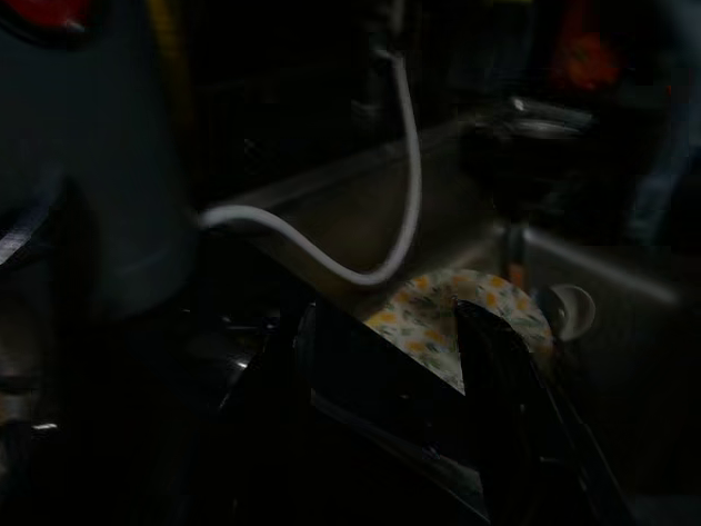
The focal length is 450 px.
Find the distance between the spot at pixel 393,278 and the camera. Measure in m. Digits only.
0.518

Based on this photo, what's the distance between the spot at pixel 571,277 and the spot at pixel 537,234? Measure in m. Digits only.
0.086

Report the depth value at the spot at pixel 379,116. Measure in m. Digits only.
0.483

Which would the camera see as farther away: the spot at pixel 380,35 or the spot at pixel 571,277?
spot at pixel 571,277

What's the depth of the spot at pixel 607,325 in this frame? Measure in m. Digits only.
0.519

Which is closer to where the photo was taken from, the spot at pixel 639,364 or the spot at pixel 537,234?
spot at pixel 639,364

